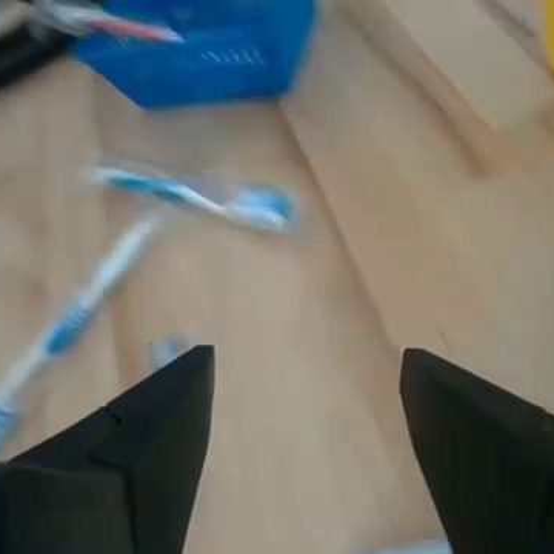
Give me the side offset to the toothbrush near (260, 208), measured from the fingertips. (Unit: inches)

0.7 inches left

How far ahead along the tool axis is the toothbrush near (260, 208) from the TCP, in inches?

about 6.9 inches

